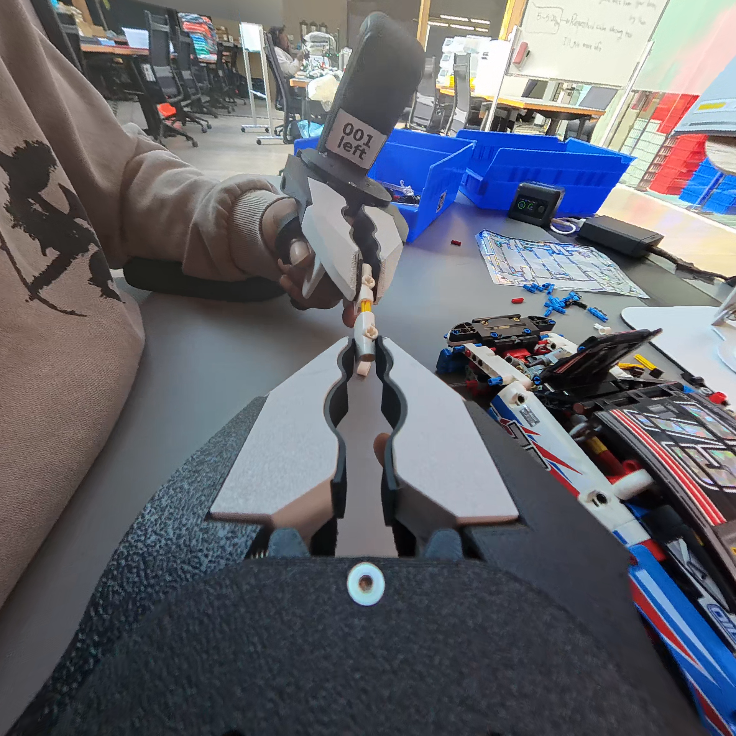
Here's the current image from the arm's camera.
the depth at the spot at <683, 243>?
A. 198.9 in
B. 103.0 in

B

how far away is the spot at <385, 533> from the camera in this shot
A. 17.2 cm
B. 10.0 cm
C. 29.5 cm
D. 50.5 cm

A

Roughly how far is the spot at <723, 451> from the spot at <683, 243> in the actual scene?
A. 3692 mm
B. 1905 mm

A

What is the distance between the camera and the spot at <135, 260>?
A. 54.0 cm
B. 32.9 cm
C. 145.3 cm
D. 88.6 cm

B

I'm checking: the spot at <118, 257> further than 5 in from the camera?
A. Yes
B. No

A

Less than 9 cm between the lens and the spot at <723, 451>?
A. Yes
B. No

B

